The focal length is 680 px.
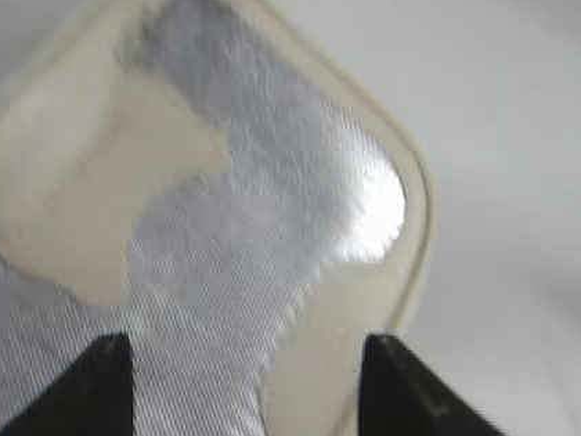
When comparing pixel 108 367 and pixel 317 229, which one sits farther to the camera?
pixel 317 229

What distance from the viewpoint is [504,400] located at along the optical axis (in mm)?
378

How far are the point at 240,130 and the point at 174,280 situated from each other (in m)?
0.062

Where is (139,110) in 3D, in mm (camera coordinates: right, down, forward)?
(-52, -37, 231)

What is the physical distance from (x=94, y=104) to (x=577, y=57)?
40.8 centimetres

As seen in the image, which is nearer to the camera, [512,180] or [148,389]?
[148,389]

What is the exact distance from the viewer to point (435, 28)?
47.9 centimetres

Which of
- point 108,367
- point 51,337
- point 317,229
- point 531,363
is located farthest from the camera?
point 531,363

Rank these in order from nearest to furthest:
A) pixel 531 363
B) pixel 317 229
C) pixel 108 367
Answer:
1. pixel 108 367
2. pixel 317 229
3. pixel 531 363

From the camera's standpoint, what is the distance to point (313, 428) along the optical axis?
20.9 centimetres

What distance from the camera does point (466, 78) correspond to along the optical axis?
18.49 inches

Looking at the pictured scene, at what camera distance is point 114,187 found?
0.217m

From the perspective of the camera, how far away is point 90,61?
227mm

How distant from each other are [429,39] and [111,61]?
0.296 meters

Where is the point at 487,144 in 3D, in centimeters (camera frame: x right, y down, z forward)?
(12.6, -4.7, 45.0)

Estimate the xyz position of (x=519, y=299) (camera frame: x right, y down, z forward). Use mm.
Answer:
(131, 47, 409)

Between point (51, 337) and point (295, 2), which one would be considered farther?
point (295, 2)

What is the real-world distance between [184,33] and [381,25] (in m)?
0.242

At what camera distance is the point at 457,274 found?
0.401 metres

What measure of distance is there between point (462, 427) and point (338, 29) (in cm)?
38.2

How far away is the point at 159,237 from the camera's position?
21.6 cm

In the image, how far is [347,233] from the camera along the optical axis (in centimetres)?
24.0

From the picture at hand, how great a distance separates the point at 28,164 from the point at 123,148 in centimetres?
3.2
